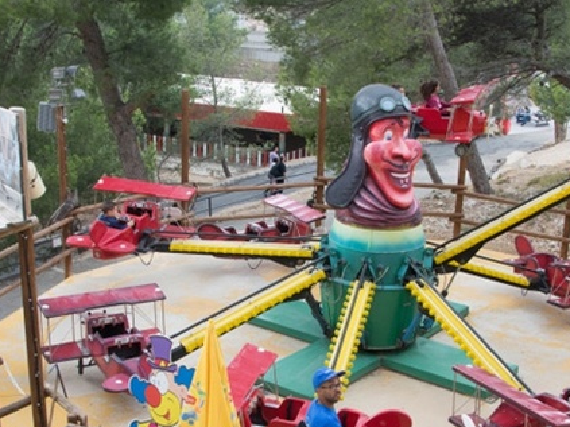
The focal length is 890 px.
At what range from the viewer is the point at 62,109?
12696 mm

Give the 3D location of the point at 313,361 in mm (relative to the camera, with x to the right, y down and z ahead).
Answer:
(307, 1607, 9547)

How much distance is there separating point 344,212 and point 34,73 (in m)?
9.73

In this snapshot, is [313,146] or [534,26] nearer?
[534,26]

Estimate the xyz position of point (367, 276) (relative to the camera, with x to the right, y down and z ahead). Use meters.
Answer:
(0.89, 0.68, 9.54)

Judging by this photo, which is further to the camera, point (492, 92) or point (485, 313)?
point (492, 92)

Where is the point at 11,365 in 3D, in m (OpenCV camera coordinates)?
(-3.04, 1.69, 9.86)

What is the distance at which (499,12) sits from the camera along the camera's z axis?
1871 cm

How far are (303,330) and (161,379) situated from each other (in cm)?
482

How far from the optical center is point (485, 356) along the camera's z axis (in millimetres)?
8478

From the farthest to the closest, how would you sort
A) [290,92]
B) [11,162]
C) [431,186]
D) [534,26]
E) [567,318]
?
[290,92] > [534,26] > [431,186] > [567,318] > [11,162]

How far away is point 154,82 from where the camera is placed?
19.1 m

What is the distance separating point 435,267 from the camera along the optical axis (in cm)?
1018

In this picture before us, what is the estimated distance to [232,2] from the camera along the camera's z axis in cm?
1772

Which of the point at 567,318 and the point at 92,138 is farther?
the point at 92,138

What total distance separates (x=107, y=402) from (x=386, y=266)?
323cm

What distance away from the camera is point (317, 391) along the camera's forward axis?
5.96 metres

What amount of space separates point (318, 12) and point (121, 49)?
4.61 metres

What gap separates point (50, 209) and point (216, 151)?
15633 mm

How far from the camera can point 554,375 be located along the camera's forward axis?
31.4 ft

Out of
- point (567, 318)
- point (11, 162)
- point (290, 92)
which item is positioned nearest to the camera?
point (11, 162)

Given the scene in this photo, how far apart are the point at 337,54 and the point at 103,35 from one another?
17.6 feet

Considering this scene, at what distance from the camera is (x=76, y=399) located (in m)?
8.90
